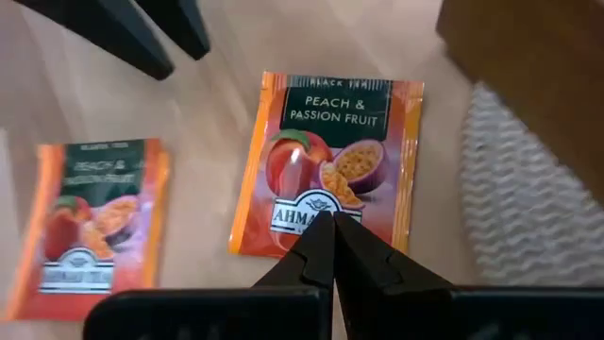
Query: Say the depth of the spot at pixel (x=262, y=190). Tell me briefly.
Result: The estimated depth of the spot at pixel (x=262, y=190) from the camera is 119 mm.
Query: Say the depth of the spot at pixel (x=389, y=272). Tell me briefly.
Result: The estimated depth of the spot at pixel (x=389, y=272) from the camera is 63 mm.
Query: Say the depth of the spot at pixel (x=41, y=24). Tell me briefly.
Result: The estimated depth of the spot at pixel (x=41, y=24) from the camera is 175 mm.
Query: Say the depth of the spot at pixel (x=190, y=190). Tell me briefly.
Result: The estimated depth of the spot at pixel (x=190, y=190) from the camera is 129 mm.
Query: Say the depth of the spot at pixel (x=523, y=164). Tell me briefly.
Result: The estimated depth of the spot at pixel (x=523, y=164) from the camera is 104 mm.
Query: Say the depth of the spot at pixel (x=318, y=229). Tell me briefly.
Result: The estimated depth of the spot at pixel (x=318, y=229) from the camera is 88 mm.
